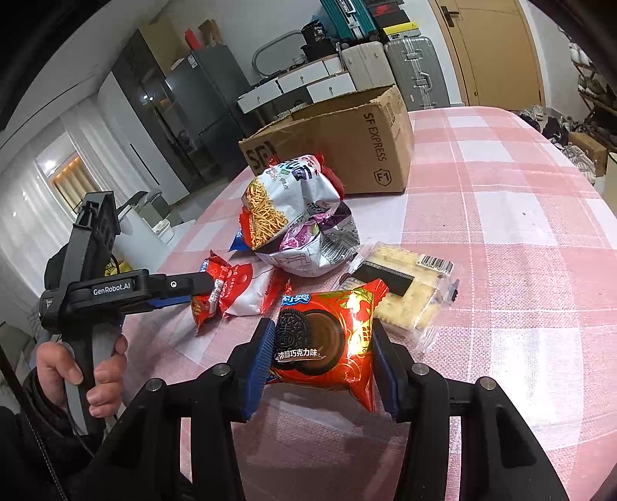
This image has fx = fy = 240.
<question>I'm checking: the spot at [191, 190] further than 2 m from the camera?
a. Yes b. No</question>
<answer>a</answer>
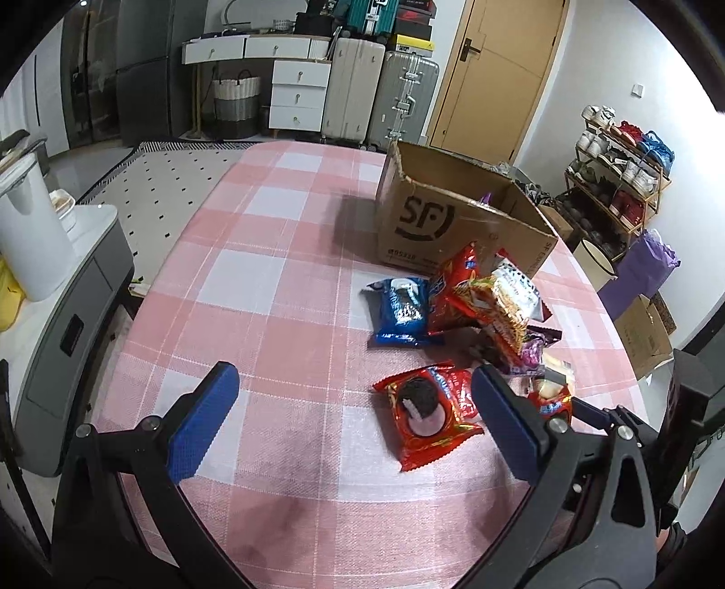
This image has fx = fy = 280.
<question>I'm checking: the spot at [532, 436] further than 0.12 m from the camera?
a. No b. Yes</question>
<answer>a</answer>
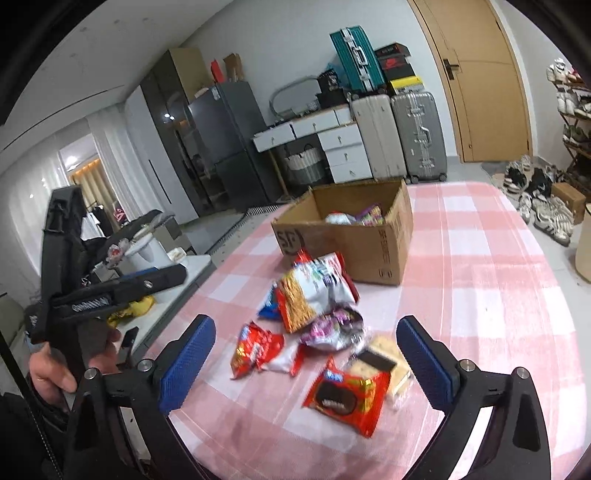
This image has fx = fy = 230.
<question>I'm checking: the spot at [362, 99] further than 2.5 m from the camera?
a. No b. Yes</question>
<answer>a</answer>
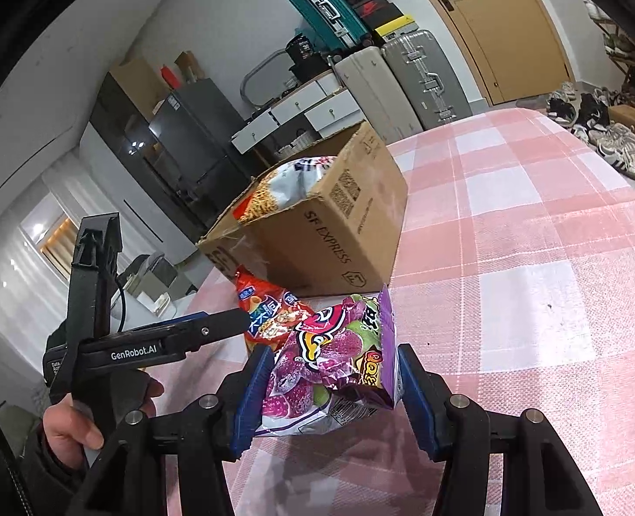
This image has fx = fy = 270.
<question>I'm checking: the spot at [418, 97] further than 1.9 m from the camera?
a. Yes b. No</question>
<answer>b</answer>
